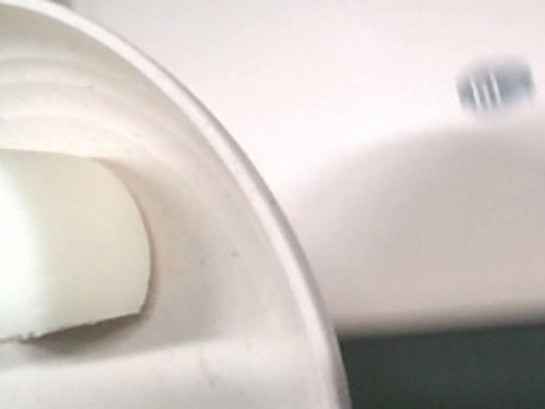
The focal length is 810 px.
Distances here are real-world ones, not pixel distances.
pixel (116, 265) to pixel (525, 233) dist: 14.6 cm.
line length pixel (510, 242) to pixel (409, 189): 4.2 cm.
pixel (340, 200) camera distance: 30.7 cm.
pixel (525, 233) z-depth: 27.1 cm.
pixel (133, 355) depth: 20.8 cm.
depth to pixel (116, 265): 19.1 cm.
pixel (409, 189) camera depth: 29.3 cm.
